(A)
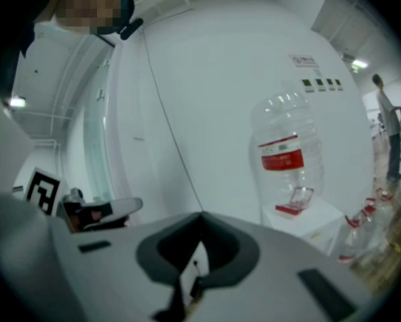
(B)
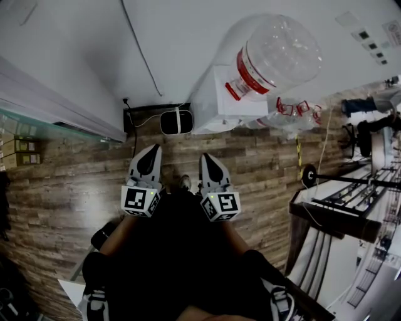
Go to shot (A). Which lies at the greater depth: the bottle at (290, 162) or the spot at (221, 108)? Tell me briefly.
The spot at (221, 108).
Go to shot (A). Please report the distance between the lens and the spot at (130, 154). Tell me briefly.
54.1 cm, roughly.
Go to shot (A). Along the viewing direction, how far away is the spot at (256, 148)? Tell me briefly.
50.4 cm or so.
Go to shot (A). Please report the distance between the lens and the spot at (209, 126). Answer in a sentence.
I'd say 56.1 cm.
